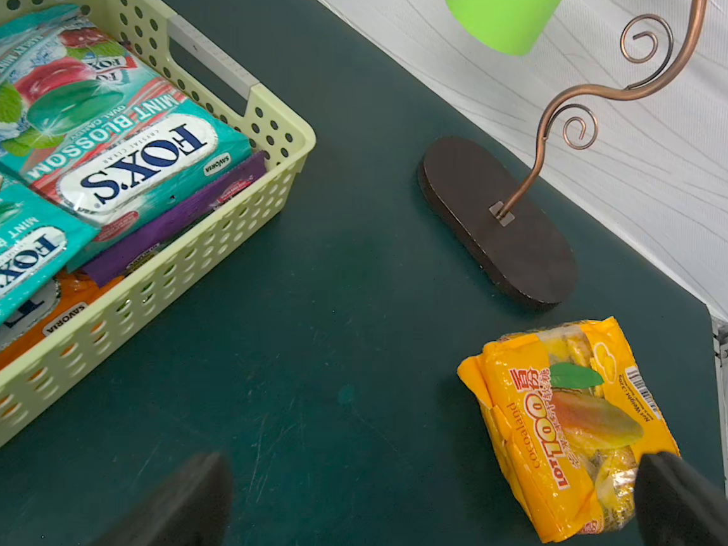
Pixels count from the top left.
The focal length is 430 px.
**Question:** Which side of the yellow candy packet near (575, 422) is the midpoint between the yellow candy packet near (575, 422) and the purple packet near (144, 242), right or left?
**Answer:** Left

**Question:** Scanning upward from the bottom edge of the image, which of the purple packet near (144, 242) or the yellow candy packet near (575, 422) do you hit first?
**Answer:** The yellow candy packet

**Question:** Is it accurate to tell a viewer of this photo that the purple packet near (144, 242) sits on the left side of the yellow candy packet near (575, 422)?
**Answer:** Yes

